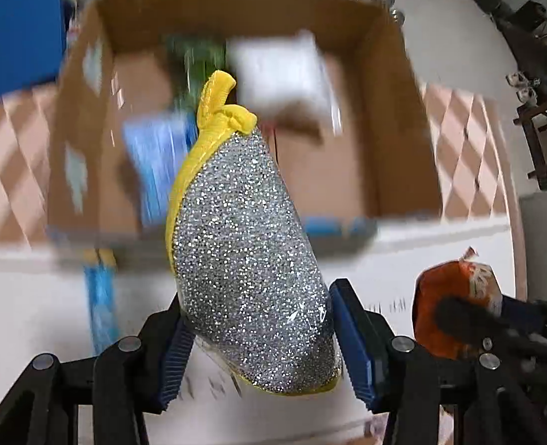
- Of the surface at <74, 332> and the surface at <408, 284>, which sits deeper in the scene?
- the surface at <408, 284>
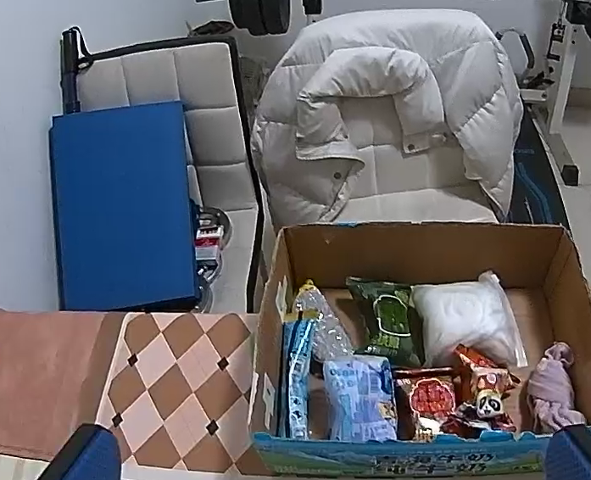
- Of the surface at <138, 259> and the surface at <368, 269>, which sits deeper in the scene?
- the surface at <138, 259>
